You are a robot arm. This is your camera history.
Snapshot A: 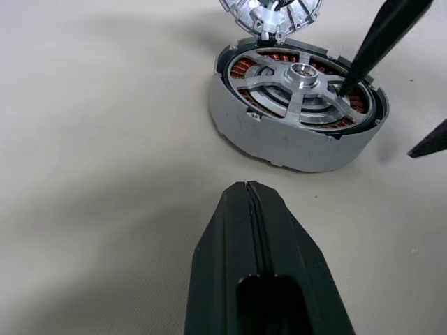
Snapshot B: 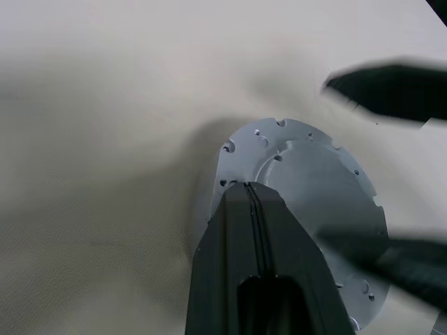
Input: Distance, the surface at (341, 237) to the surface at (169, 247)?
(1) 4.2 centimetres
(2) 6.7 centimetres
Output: 2
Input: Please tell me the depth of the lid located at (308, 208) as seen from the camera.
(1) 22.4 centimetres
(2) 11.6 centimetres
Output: 2
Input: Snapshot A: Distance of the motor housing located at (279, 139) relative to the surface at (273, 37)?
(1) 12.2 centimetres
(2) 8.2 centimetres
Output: 2
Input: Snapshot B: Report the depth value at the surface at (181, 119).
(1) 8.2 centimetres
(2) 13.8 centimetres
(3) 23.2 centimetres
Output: 2
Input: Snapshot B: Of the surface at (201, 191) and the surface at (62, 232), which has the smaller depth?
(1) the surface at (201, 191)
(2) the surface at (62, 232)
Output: 2
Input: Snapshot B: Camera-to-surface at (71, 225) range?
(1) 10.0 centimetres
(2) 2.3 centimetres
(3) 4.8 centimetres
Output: 1
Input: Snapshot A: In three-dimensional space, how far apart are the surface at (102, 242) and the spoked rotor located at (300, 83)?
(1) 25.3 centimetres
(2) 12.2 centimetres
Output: 2
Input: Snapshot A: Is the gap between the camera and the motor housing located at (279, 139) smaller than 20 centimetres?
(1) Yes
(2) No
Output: 1
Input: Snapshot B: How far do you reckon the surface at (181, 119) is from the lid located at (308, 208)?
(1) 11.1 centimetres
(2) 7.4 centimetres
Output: 2
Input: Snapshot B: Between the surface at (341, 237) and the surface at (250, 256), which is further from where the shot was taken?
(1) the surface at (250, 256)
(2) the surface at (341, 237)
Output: 2
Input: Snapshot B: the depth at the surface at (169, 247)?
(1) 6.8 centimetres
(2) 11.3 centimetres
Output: 2
